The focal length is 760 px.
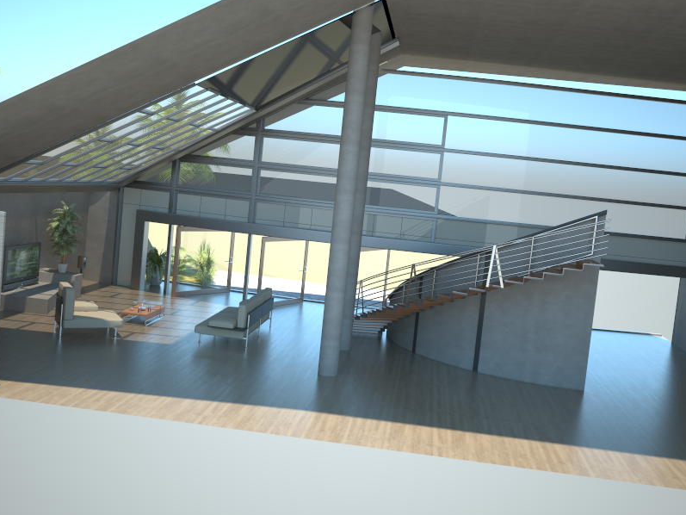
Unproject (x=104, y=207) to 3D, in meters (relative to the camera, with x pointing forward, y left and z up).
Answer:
(22.32, 6.95, 1.47)

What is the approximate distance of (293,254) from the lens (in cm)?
2181

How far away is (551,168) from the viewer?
66.7ft

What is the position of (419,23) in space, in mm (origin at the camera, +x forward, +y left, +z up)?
(15855, -1605, 4897)

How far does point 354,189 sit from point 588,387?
635 cm

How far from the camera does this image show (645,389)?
627 inches

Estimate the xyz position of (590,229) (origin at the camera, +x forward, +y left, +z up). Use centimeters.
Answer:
(1501, -490, 55)

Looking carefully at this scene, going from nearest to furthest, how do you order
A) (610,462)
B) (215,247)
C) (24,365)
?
1. (610,462)
2. (24,365)
3. (215,247)

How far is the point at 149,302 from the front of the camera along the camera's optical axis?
59.9 ft

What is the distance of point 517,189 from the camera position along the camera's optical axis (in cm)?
2028

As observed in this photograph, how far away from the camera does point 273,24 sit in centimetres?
1270

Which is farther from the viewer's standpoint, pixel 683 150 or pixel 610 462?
pixel 683 150

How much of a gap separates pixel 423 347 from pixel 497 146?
6334mm

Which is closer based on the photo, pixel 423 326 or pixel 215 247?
pixel 423 326

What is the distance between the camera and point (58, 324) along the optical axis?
617 inches

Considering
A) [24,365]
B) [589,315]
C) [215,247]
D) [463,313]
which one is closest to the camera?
[24,365]

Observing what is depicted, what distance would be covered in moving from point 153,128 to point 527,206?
32.6 ft

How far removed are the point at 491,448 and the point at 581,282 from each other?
16.7 ft

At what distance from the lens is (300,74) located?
17.2m

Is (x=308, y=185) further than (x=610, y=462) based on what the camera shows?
Yes

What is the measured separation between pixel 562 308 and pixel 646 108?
8078mm

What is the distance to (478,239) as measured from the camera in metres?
20.5

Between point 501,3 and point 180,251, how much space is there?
11555 mm
